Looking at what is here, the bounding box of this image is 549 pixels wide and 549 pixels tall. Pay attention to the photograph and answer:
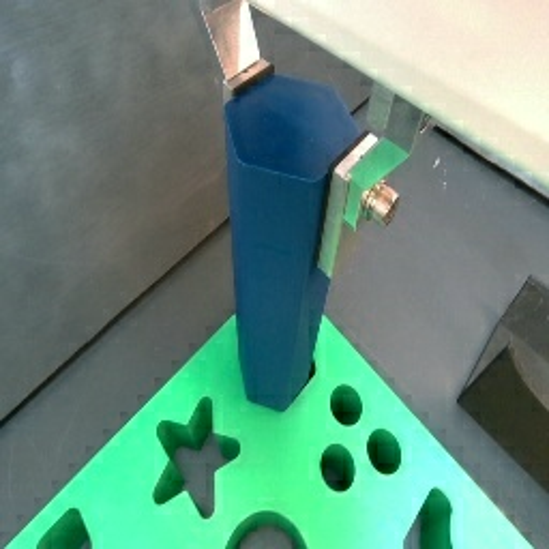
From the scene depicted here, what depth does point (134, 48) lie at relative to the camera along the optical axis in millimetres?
297

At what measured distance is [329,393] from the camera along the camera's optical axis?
227mm

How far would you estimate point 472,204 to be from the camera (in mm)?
373

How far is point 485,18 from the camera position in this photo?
0.064m

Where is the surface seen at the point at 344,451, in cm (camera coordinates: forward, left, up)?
(21.6, -4.9, -8.4)

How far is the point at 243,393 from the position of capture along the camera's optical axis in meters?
0.228

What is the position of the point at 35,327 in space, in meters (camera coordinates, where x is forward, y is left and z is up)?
(0.270, 0.189, -0.031)

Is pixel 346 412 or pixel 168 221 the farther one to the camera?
pixel 168 221

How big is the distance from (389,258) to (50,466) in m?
0.325

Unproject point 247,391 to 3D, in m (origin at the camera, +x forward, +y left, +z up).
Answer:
(0.218, 0.013, -0.056)

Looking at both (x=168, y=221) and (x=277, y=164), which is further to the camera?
(x=168, y=221)

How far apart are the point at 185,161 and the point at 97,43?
0.101 meters

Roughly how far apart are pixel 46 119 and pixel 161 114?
3.67 inches

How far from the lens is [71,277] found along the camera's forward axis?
28.2cm

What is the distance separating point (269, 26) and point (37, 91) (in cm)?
23.7

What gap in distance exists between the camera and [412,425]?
8.53 inches

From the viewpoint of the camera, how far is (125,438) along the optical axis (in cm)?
21.4

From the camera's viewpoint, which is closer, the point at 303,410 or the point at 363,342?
the point at 303,410

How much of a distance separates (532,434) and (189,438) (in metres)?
0.238

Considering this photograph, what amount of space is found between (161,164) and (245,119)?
213 millimetres

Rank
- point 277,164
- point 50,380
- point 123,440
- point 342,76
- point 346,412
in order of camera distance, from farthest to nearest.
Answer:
point 342,76, point 50,380, point 346,412, point 123,440, point 277,164

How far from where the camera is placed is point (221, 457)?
9.89 inches

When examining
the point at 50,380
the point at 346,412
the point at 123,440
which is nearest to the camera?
the point at 123,440
